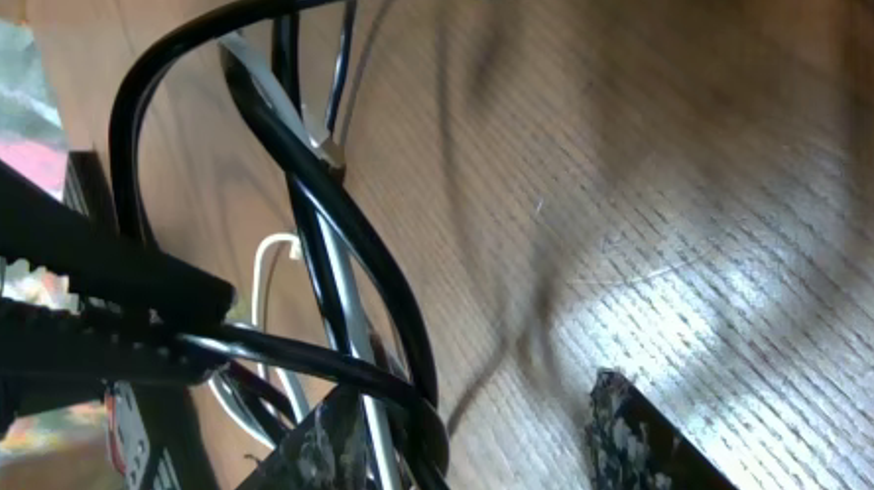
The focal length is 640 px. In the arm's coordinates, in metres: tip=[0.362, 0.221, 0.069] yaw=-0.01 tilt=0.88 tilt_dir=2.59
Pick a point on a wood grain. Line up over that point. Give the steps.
Wood grain: pixel (723, 170)
Where the gripper would land: (704, 358)
Gap right in the picture ≈ 0.005 m
Gap up in the picture ≈ 0.043 m
Picture right, in the arm's axes = (cos(yaw), sin(yaw)) = (cos(-0.01), sin(-0.01)) = (1.000, -0.010)
Picture up, in the arm's axes = (-sin(yaw), cos(yaw)) = (0.010, 1.000)
Move = gap right × picture right + gap up × picture up = 0.005 × (1.000, -0.010) + 0.043 × (0.010, 1.000) = (0.005, 0.043) m
Target = tip + move = (0.362, 0.221) + (0.005, 0.043) = (0.367, 0.264) m
Length of the move = √(0.005² + 0.043²) = 0.043 m
Lined up before moving (within 0.02 m)? 0.043 ≥ 0.02, so no
